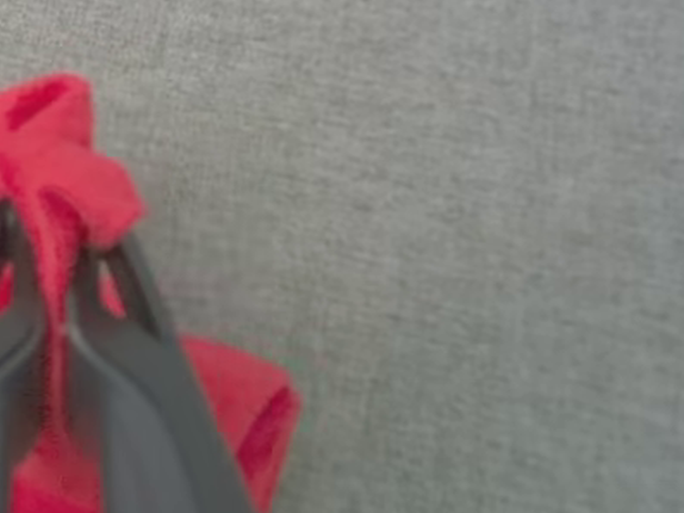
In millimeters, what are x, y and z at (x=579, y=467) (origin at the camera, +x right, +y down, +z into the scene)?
(40, 37, 175)

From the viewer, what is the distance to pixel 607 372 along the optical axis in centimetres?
18.0

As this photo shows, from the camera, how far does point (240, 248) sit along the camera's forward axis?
16.7 cm

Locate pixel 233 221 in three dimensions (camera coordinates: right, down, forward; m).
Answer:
(-0.021, -0.007, 0.168)

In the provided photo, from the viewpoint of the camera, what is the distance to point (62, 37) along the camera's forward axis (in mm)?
168

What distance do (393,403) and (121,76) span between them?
0.269 ft

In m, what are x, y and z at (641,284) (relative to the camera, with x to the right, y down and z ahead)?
(0.054, 0.004, 0.186)

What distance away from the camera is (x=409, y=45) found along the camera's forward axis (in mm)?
187

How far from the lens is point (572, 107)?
0.629 feet

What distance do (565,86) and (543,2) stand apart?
20mm

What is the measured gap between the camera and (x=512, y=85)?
0.190 m

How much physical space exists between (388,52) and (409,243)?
0.134ft

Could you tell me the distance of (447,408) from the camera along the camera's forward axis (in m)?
0.171

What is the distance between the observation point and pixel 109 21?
0.564ft

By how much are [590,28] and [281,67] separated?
6.5 centimetres

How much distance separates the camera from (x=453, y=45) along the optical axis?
189 millimetres
